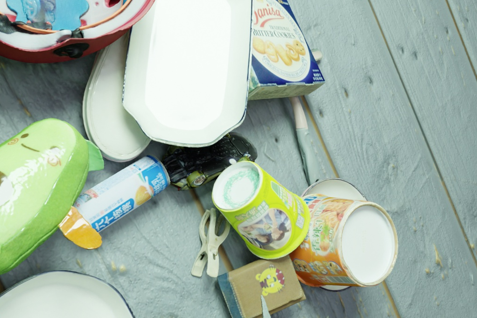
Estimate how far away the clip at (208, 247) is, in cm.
63.0
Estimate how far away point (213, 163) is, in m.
0.617
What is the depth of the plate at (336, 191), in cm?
74.4
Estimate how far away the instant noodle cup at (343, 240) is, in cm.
65.3
